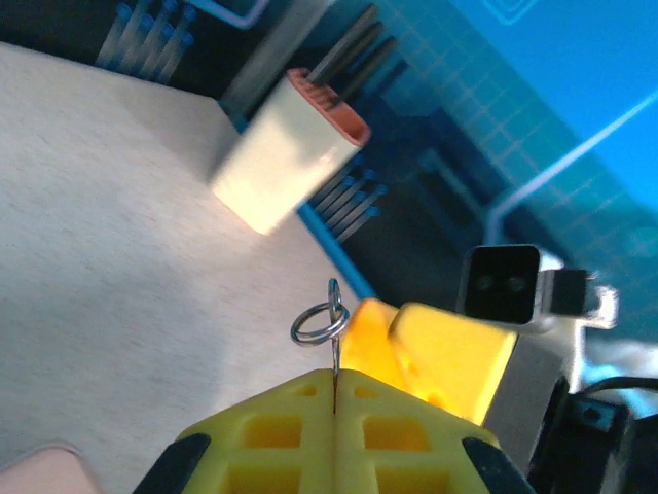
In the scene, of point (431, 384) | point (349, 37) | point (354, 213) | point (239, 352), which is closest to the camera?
point (431, 384)

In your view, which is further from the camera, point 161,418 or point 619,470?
point 161,418

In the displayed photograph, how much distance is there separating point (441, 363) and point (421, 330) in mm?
12

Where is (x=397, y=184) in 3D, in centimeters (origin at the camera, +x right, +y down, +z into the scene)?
(12.0, -10.8, 70.1)

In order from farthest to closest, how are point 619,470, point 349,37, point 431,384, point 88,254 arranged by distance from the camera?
point 349,37, point 88,254, point 619,470, point 431,384

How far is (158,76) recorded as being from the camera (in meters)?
0.682

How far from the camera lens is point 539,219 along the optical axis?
1.974ft

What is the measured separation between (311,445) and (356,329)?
0.082 metres

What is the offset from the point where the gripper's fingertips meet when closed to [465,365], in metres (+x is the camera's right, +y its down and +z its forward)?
(0.041, 0.003, 0.030)

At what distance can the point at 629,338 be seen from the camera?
22.25 inches

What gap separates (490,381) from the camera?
121 mm

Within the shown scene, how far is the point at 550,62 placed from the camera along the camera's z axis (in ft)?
1.862

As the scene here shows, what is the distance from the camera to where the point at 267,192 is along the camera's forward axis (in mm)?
563

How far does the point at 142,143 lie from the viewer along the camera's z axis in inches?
21.26

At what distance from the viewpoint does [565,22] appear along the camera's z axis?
552 mm

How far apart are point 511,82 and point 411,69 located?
0.525 feet

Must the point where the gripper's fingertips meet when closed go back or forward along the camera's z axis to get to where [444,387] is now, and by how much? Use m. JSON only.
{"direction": "forward", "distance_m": 0.028}

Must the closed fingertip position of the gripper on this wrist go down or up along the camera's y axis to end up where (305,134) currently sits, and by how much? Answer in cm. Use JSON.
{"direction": "up", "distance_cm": 17.7}

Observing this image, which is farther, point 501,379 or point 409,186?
point 409,186

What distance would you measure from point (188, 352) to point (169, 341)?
0.022m

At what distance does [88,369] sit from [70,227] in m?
0.147

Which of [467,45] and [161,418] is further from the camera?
[467,45]

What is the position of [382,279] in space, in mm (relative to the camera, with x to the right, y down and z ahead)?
(99, 60, 737)

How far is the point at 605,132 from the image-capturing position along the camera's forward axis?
1.797 feet

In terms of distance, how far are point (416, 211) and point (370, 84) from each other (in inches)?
9.33

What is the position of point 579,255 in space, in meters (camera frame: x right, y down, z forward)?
(0.368, 0.014, 0.582)

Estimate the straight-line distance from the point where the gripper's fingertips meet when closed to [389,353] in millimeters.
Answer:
44
